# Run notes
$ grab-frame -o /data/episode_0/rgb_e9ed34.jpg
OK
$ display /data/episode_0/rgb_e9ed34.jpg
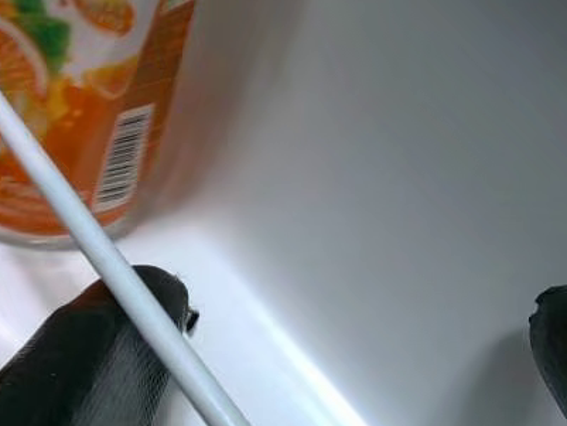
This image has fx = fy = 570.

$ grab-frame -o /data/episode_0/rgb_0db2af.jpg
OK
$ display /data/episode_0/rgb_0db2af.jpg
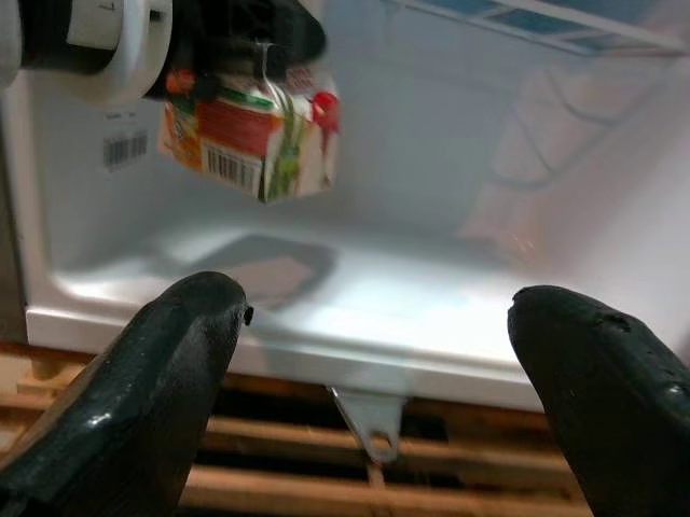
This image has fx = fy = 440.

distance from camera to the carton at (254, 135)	17.9 cm
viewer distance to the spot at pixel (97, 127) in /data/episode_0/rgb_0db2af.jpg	23.6 cm
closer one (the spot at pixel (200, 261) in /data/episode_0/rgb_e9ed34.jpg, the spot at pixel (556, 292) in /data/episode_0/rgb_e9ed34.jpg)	The spot at pixel (556, 292) in /data/episode_0/rgb_e9ed34.jpg
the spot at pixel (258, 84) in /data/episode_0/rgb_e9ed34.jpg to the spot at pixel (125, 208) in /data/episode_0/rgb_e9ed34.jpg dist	4.4 cm
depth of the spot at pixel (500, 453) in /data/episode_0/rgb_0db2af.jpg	24.9 cm
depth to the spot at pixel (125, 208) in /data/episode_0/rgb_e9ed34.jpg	14.3 cm
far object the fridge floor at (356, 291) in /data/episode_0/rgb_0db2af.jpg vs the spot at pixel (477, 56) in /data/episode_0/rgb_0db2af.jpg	The spot at pixel (477, 56) in /data/episode_0/rgb_0db2af.jpg
